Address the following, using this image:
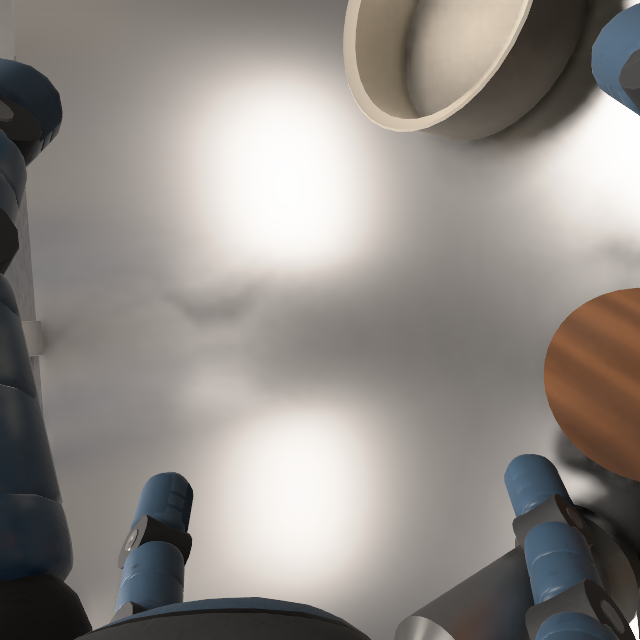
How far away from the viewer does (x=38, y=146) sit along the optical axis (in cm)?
11.8

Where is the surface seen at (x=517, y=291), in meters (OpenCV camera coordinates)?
(0.093, -0.013, 0.236)

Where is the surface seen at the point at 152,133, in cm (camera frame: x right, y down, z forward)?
(-19.1, -21.2, 57.0)

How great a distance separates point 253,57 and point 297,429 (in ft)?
0.97

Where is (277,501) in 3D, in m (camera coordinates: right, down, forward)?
(-0.035, 0.148, 0.410)

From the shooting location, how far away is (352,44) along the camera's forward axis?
10.01 inches

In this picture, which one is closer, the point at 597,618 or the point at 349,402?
the point at 597,618

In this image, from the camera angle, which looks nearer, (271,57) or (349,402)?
(349,402)

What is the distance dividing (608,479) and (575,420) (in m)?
0.03

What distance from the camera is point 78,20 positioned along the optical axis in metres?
0.77

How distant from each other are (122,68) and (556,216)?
60.9cm

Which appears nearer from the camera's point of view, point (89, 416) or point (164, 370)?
point (164, 370)

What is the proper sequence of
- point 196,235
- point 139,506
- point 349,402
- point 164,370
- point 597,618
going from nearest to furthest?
point 597,618 < point 139,506 < point 349,402 < point 196,235 < point 164,370

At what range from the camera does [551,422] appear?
22.7 centimetres

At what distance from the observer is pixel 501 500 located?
0.817ft

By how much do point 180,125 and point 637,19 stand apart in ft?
1.55

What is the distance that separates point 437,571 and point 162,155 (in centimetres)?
48.4

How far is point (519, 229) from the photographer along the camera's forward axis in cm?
23.4

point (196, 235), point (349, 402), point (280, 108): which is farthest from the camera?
point (196, 235)

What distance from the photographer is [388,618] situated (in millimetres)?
316

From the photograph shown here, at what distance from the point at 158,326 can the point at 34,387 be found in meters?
0.54

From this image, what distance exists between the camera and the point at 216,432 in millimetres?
488

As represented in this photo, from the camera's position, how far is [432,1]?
26.1 centimetres
